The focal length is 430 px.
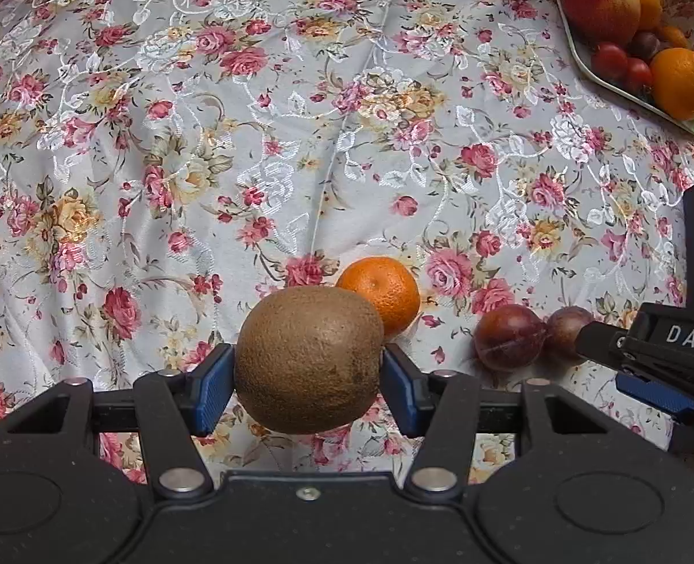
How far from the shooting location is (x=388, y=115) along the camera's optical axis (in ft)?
0.807

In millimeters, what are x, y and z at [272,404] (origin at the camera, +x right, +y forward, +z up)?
(-22, 123, -37)

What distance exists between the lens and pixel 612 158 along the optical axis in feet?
0.887

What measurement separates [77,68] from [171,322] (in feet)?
0.627

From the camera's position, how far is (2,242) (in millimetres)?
192

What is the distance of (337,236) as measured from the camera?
0.739ft

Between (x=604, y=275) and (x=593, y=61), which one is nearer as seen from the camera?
(x=604, y=275)

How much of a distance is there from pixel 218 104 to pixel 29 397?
203mm

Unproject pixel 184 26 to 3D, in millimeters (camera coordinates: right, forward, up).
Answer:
(-109, 240, 175)

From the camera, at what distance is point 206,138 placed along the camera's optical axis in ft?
0.740

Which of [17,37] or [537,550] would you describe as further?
[17,37]

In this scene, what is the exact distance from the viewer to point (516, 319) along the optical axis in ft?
0.668

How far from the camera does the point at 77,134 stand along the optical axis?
0.693 feet

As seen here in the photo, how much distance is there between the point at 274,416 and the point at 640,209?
0.976 feet

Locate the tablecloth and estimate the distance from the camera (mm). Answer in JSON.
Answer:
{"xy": [192, 138], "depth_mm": 224}

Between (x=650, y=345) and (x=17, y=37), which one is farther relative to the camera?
(x=17, y=37)

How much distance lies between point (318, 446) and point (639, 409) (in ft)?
0.714

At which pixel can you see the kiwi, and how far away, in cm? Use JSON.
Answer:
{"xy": [310, 359], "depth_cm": 12.1}

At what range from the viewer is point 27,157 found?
205 mm
